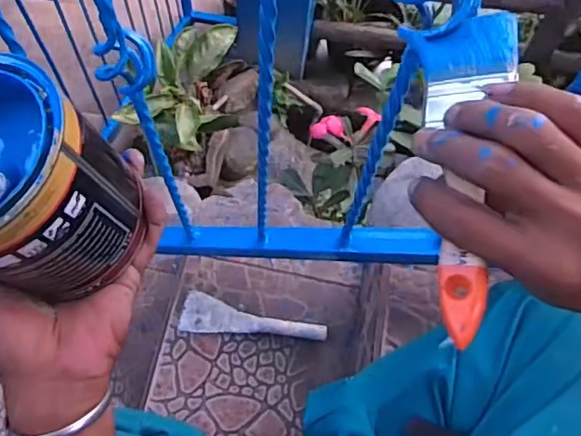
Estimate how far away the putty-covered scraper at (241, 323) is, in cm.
90.3
